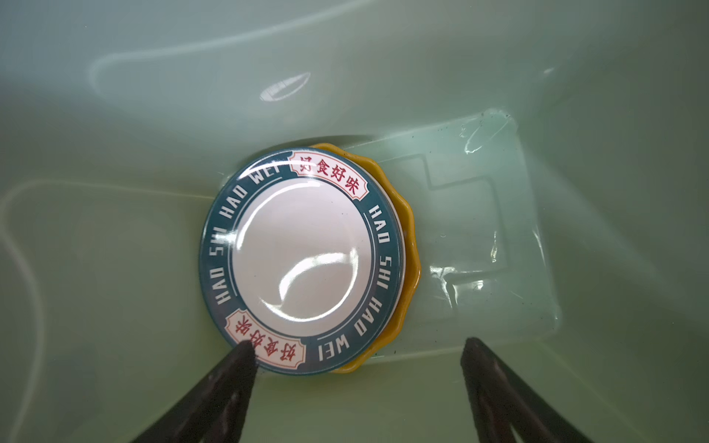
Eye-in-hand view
* **fingertip-to-yellow scalloped plate located at (408, 268) distance:** 12.9 cm
* **the white plate located at (314, 260) lateral offset from jaws:** left by 3.7 cm
* **the white plate located at (314, 260) distance from lens:** 22.2 cm
